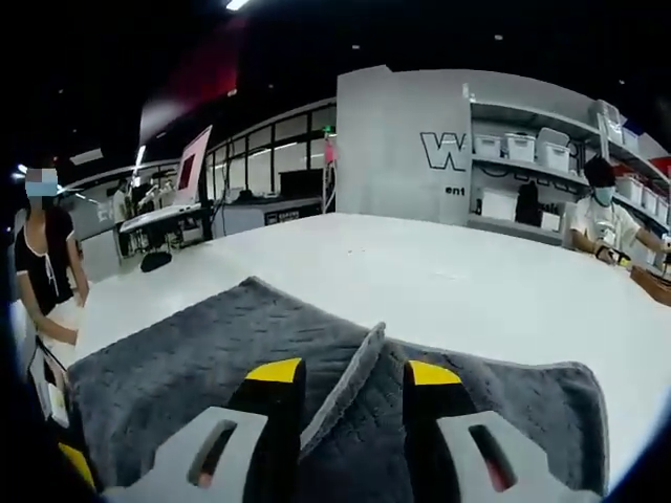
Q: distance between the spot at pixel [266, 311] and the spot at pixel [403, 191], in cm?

Close to 100.0 cm.

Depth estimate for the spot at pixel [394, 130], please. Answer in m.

The depth is 2.208 m.

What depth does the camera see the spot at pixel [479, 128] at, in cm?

I'd say 171.8 cm.

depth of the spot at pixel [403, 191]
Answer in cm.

Looks like 107.2 cm.

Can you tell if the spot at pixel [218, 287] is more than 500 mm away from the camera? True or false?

False

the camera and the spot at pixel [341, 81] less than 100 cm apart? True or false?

False

